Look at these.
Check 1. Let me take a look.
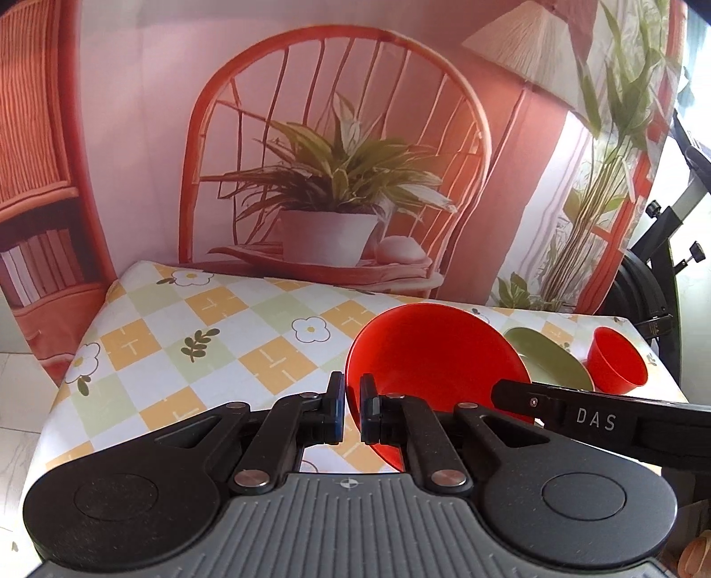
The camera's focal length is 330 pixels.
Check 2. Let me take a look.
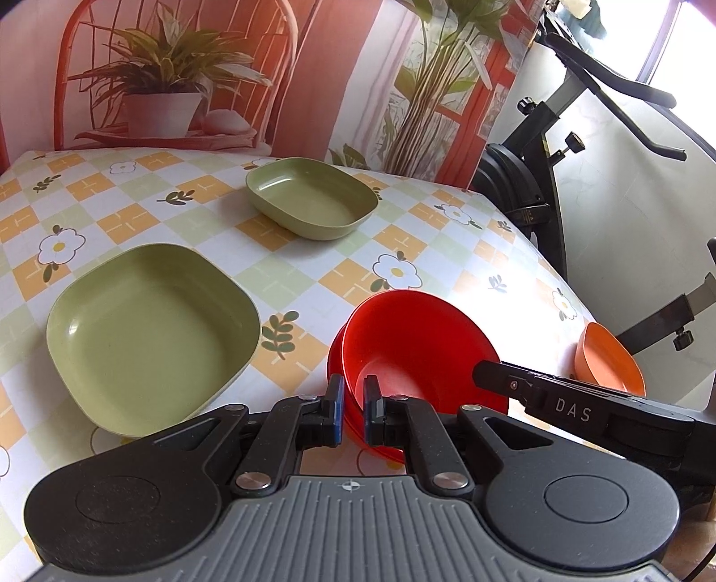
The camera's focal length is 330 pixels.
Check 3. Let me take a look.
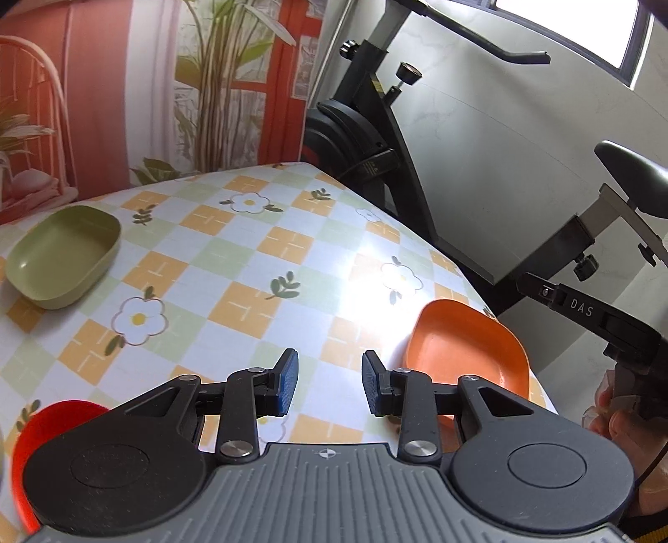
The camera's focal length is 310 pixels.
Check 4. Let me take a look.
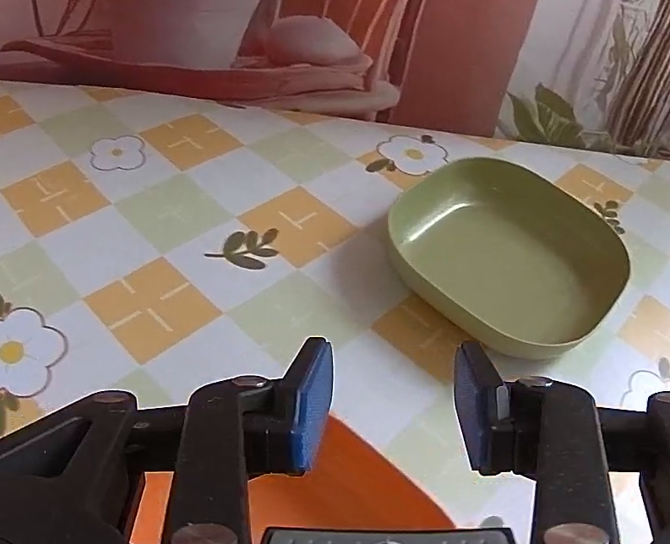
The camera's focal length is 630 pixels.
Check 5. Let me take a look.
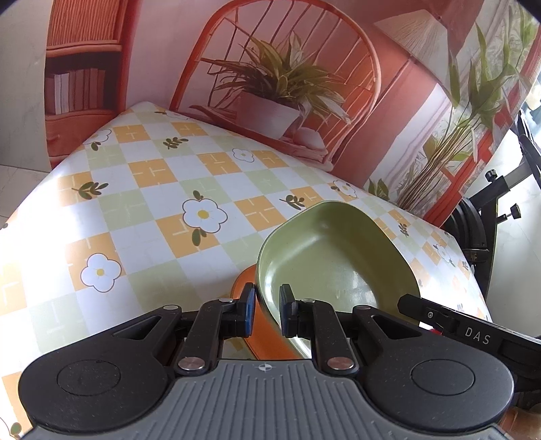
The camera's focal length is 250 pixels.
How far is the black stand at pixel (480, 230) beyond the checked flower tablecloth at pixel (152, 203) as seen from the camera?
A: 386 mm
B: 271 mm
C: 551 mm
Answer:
A
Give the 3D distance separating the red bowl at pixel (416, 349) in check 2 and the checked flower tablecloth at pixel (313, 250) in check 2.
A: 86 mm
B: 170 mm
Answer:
B
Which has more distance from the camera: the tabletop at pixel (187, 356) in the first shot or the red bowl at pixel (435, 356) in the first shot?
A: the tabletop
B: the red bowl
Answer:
A
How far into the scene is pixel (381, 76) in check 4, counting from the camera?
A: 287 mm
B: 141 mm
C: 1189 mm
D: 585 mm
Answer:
D
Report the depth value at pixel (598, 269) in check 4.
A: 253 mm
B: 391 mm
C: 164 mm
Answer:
B
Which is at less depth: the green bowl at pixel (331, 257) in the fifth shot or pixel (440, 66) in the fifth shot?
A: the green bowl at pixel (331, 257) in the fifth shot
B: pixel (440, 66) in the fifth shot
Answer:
A
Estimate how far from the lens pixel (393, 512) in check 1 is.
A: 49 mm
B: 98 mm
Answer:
A
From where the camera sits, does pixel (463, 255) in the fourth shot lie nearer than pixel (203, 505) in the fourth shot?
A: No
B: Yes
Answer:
A
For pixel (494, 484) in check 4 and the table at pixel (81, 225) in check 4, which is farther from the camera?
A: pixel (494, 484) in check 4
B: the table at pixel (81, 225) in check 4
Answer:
B
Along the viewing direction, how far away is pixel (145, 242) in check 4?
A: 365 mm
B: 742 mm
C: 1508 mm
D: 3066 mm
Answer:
A
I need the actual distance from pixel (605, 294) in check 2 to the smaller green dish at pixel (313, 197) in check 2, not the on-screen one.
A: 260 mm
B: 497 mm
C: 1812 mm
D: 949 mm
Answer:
D
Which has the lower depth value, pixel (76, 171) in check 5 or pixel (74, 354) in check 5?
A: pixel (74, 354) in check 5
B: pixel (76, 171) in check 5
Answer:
A
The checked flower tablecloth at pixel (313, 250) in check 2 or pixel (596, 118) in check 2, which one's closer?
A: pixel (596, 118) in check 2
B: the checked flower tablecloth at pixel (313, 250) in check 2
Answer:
B
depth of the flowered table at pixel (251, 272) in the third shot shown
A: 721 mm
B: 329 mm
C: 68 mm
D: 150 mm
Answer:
B
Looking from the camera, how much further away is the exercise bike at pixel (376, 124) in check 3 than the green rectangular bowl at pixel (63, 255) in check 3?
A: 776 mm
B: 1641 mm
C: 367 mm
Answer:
C
